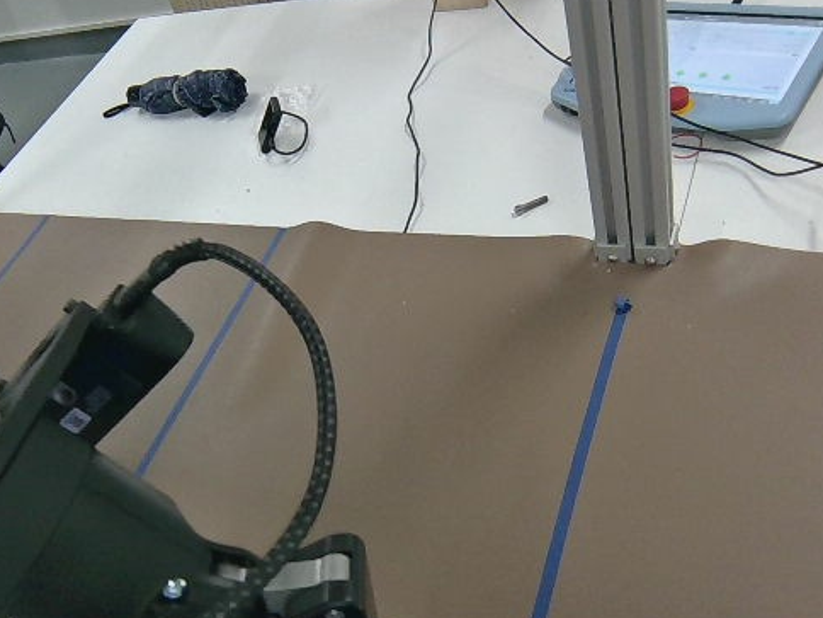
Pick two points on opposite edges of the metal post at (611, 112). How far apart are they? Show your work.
True size ≈ 6.4 cm
Edges: (580, 114), (668, 109)
Size in the image = √((668 − 580)² + (114 − 109)²) = 88 px
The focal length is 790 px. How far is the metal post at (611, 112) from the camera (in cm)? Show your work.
Distance from the camera = focal length × true size / size in the image = 790 × 6.4 / 88 = 57.5 cm
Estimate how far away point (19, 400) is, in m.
0.216
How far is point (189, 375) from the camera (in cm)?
81.8
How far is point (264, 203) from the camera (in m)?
1.146
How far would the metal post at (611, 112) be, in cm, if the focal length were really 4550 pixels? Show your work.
Distance from the camera = focal length × true size / size in the image = 4550 × 6.4 / 88 = 330.9 cm
